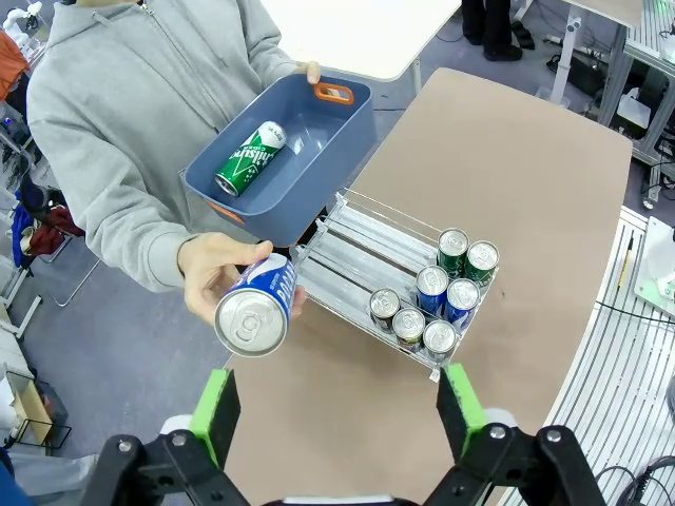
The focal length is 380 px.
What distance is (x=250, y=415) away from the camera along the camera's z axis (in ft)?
2.267

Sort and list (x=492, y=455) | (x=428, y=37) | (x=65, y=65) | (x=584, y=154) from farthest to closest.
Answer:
(x=428, y=37)
(x=584, y=154)
(x=65, y=65)
(x=492, y=455)

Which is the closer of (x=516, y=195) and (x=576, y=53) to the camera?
(x=516, y=195)

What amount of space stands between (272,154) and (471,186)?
0.448 meters

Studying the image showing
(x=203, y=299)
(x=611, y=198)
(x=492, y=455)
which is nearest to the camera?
(x=492, y=455)

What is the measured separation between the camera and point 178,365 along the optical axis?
5.616 ft

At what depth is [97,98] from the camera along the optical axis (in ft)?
1.520

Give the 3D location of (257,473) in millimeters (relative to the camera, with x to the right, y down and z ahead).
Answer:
(-157, 421, 638)

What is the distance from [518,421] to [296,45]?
1.274 metres

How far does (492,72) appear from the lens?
2.138 metres

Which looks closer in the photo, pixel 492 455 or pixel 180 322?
pixel 492 455

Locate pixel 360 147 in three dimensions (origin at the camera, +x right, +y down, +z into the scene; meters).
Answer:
(0.032, -0.165, 0.559)

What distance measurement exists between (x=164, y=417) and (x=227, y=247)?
5.425 ft

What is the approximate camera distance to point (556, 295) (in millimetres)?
661

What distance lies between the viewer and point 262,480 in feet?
2.071

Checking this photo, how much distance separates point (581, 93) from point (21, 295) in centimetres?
426.5

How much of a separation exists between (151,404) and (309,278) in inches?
55.82

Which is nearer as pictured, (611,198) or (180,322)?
(611,198)

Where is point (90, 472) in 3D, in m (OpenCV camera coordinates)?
(-1.282, 1.117, 1.420)

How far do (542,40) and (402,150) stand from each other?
230.3 centimetres

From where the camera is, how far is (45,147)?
0.446 meters

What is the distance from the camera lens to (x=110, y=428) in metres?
1.622

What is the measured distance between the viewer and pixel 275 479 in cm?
62.8
